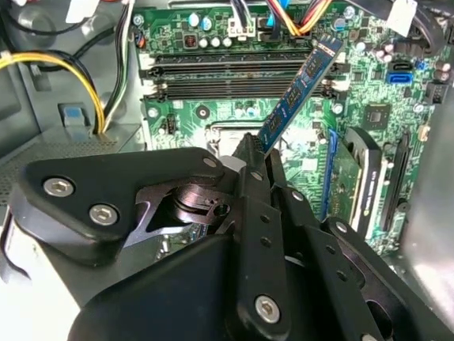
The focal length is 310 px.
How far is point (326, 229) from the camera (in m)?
0.119
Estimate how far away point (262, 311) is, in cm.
6.5
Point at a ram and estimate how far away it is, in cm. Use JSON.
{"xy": [302, 86], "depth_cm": 15.1}
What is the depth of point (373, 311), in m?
0.100
